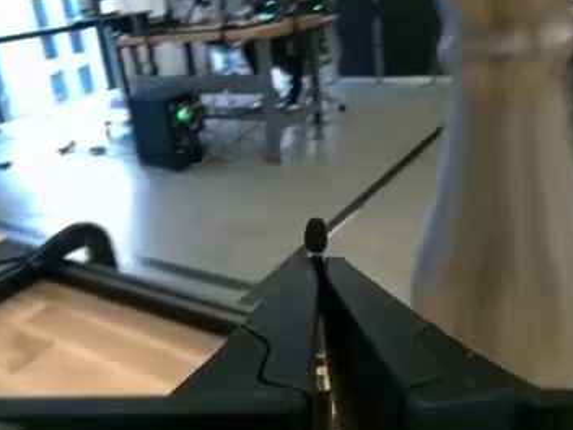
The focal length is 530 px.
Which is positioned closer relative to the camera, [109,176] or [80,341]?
[80,341]

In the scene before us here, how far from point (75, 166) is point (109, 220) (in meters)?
1.162

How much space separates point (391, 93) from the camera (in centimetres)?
463.8

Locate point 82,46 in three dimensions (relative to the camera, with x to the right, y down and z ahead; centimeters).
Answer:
(-190.1, -156.7, 481.2)

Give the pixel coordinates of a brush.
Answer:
(314, 238)

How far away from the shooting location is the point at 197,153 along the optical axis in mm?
3477

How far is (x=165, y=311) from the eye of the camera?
1.382 feet

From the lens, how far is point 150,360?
37.8 centimetres

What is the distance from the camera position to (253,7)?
3.336m

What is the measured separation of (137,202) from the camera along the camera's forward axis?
2.957m

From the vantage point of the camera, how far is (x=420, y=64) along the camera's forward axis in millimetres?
4648

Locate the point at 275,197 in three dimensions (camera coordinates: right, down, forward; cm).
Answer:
(-5.7, -9.3, 280.6)

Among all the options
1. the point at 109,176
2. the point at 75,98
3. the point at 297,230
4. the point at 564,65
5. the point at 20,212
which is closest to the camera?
the point at 564,65

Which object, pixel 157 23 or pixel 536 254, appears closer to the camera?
pixel 536 254

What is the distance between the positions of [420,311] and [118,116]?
15.412 feet

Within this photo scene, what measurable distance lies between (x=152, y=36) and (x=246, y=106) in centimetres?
74.3

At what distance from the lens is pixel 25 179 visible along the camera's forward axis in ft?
11.618

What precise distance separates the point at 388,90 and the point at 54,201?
2985 mm
